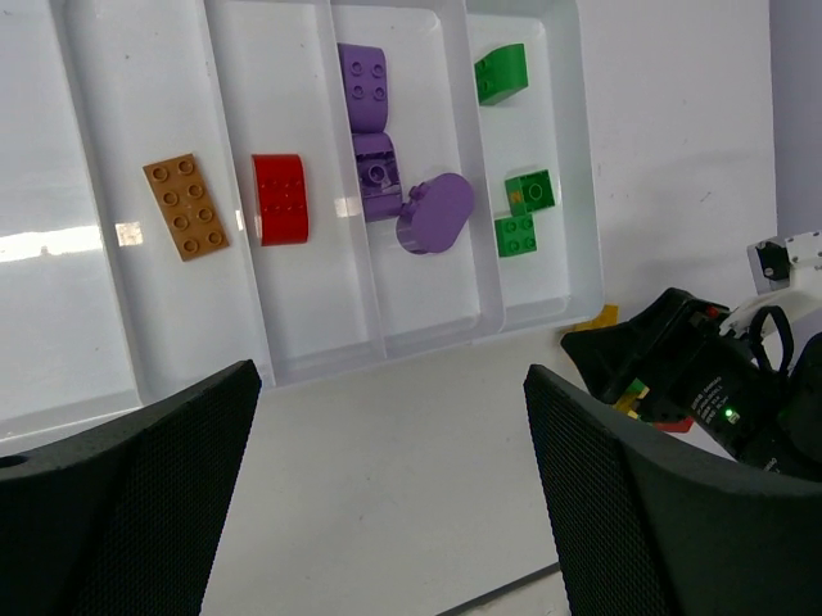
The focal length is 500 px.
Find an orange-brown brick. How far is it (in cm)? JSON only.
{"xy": [188, 205], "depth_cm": 32.3}
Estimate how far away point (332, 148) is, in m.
0.37
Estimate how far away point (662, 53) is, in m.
0.49
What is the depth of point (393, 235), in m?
0.39
